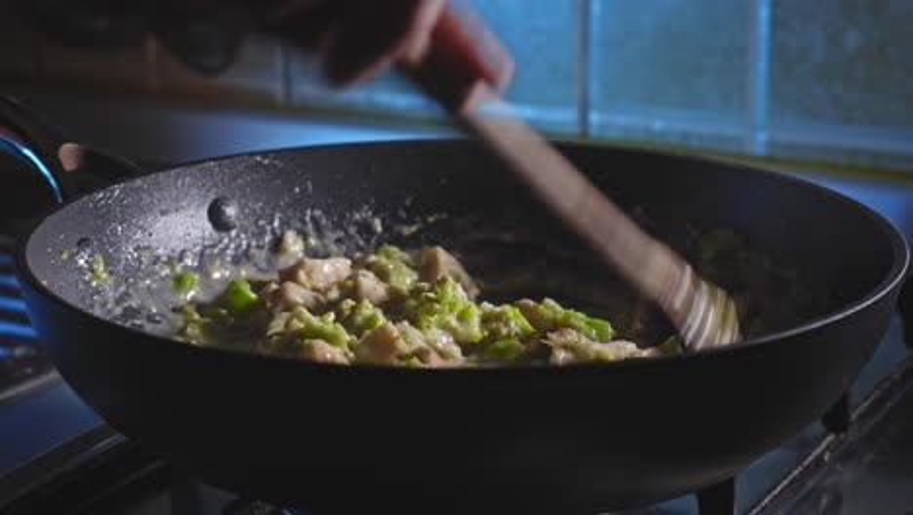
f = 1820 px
Physically, the chicken piece at pixel (x=588, y=348) is about 33 millimetres in length.
The physical length of the broccoli floret at pixel (x=564, y=318) comes to roughly 33 millimetres.
Seen from the camera, the broccoli floret at pixel (x=564, y=318) lies at a depth of 609 millimetres.
The Euclidean distance from the chicken piece at pixel (x=588, y=348) to the broccoli floret at pixel (x=564, y=318) measures 55 millimetres.
